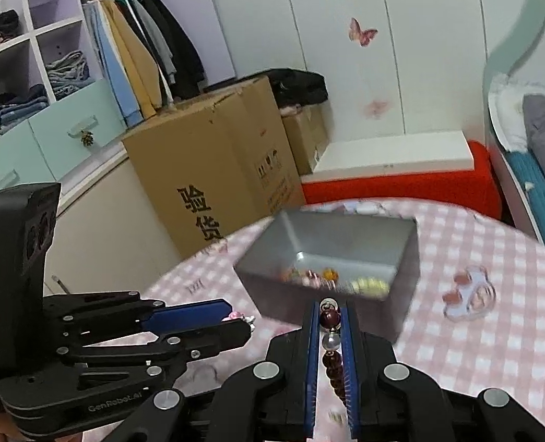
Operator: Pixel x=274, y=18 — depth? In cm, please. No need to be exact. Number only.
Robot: 122
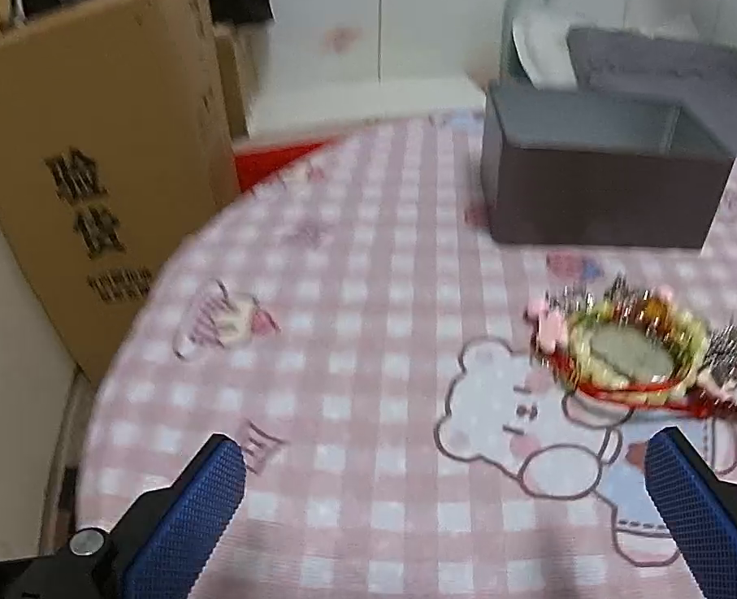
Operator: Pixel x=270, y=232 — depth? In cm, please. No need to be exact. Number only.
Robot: 30
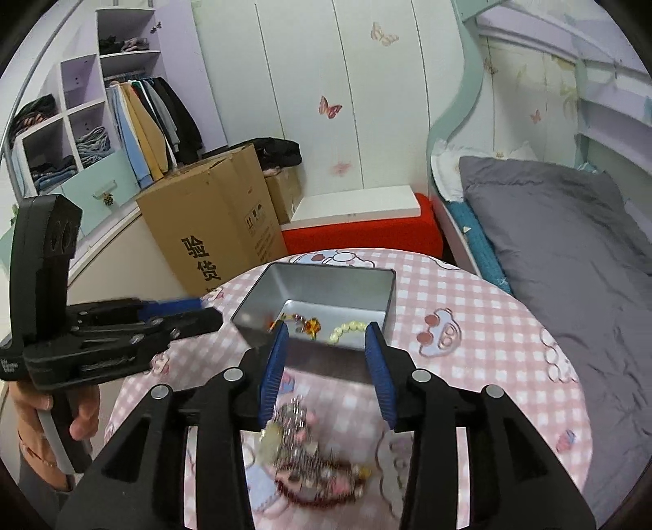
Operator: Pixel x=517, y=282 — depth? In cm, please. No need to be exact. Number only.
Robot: 54
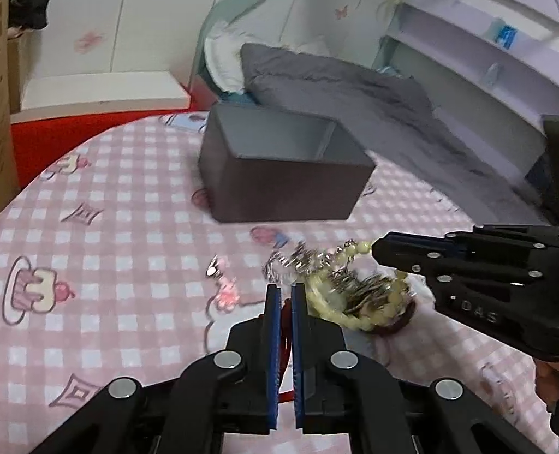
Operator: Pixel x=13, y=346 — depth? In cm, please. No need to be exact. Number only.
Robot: 14
